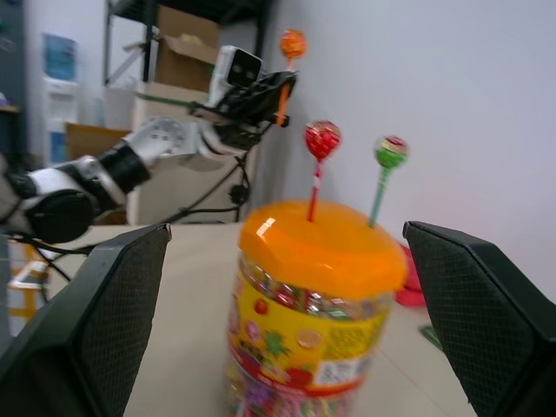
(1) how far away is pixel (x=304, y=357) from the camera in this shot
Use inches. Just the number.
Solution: 10.5
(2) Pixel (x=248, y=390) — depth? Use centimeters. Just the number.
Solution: 30.7
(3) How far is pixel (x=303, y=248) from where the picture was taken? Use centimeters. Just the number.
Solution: 25.3
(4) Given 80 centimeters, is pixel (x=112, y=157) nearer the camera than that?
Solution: Yes
